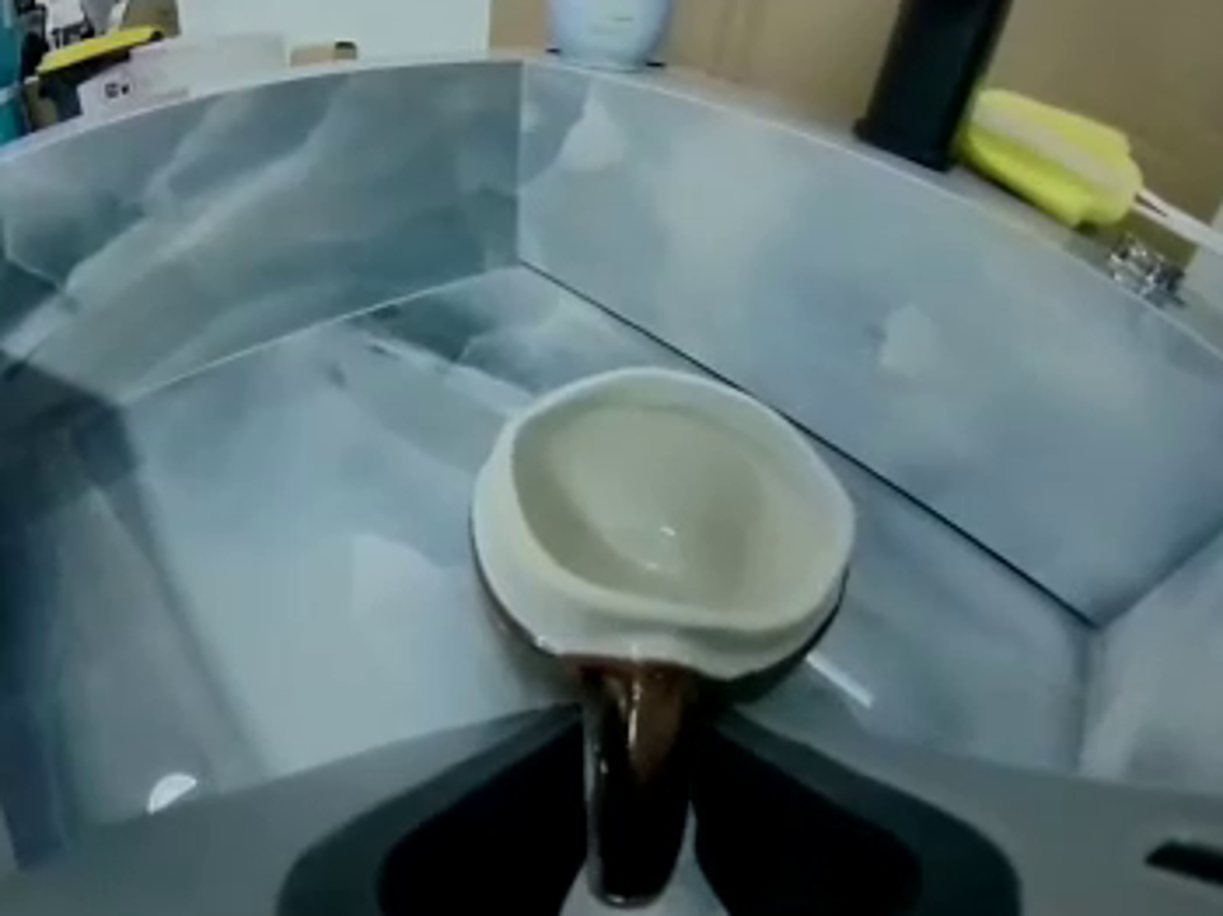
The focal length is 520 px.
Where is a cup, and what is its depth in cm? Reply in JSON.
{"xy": [662, 512], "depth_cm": 17.1}
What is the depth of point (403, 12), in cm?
51.7
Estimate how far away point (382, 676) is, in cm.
13.9
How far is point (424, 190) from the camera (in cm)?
26.0
